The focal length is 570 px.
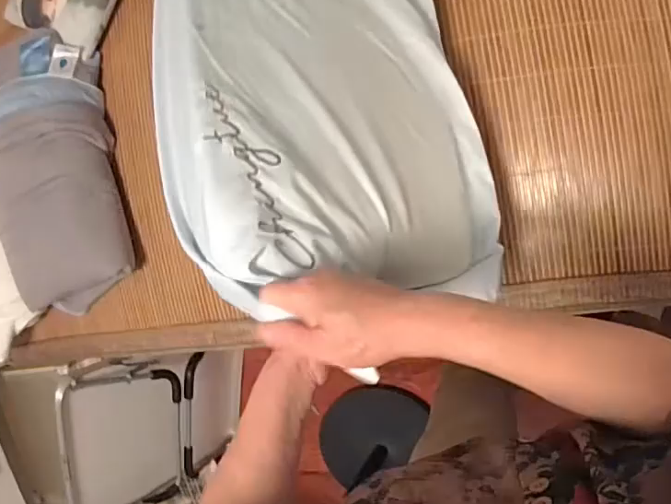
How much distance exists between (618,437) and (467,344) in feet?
0.38

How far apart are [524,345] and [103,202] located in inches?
30.53

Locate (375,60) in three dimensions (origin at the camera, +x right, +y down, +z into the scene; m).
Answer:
(0.037, -0.211, 0.601)

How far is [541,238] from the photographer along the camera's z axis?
740 millimetres

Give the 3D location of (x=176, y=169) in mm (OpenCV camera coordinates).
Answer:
(-145, -75, 497)

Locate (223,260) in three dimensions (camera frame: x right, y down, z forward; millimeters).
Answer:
(-89, 5, 441)

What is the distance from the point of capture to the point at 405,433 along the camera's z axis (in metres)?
1.30

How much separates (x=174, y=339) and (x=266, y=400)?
1.876 feet

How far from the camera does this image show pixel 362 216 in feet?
1.70

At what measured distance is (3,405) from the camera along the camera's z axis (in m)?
1.28

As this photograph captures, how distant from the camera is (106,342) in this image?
1065 millimetres

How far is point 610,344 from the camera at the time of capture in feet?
1.07

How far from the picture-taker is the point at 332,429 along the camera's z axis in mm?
1345

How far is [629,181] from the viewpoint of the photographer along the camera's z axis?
68.8cm

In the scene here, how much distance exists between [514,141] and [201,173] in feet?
1.52

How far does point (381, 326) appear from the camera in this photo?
1.195 ft
